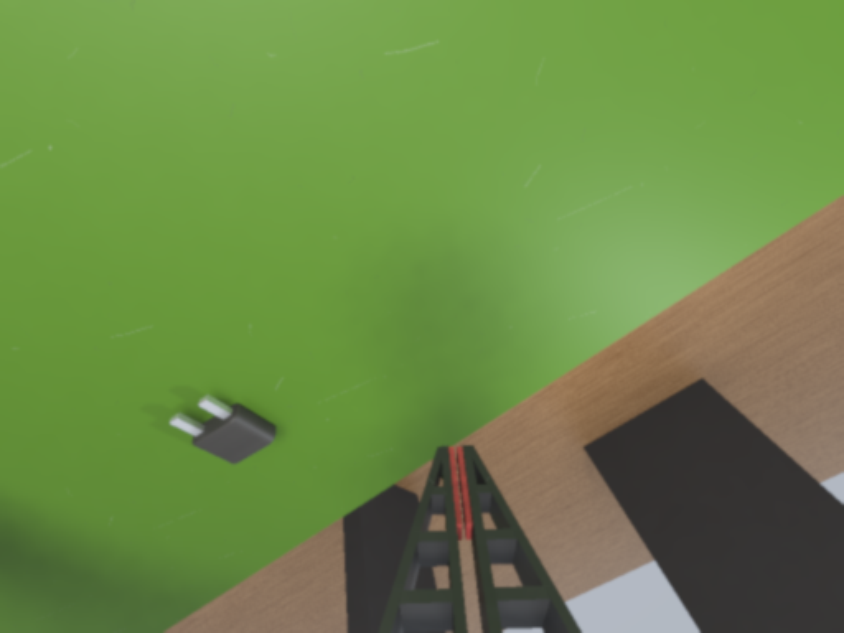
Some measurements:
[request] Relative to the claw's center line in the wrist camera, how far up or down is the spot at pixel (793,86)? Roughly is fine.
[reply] up: 12 cm
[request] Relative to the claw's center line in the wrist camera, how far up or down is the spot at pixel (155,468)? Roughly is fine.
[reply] down: 10 cm
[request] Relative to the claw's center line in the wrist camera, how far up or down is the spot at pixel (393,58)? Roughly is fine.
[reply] up: 13 cm
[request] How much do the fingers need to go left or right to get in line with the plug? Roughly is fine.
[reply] left: 13 cm
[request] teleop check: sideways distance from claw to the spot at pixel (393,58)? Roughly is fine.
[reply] left: 2 cm
